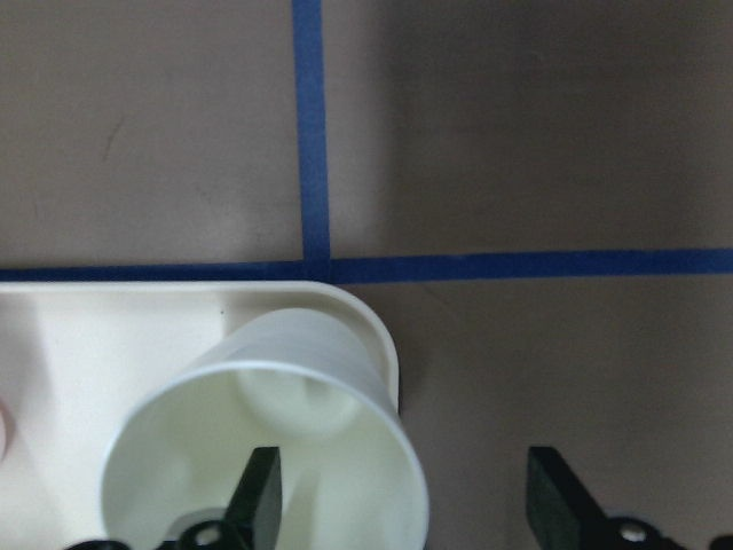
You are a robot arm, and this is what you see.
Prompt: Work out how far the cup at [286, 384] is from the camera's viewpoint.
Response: 20.7 centimeters, roughly.

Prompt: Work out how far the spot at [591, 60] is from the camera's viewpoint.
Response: 18.5 centimeters, roughly.

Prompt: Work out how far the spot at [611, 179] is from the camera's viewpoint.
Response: 19.5 centimeters, roughly.

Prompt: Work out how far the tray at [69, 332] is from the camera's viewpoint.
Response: 20.0 centimeters, roughly.

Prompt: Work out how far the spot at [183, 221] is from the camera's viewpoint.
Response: 19.2 centimeters, roughly.

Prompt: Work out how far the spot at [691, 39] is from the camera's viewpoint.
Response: 18.4 centimeters, roughly.

